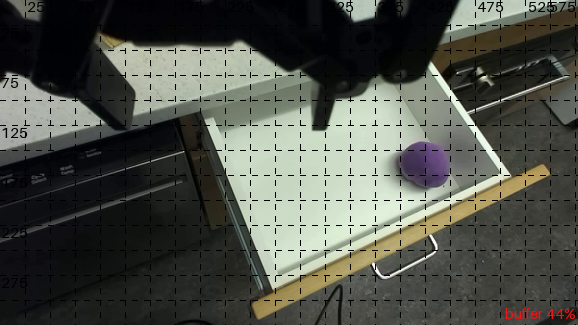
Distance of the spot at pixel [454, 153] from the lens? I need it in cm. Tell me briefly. Maybe 56.1 centimeters.
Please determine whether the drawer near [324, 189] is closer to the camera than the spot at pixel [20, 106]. nope
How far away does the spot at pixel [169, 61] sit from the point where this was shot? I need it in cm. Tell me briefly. Close to 39.1 centimeters.
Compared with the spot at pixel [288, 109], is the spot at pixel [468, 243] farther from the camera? yep
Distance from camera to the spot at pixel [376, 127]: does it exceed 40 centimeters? yep
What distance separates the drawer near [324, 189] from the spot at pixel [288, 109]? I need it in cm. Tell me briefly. About 15.4 centimeters apart.
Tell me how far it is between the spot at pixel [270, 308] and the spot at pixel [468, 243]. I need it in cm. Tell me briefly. I get 125.7 centimeters.
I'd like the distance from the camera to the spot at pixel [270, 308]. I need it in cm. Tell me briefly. Somewhere near 34.5 centimeters.
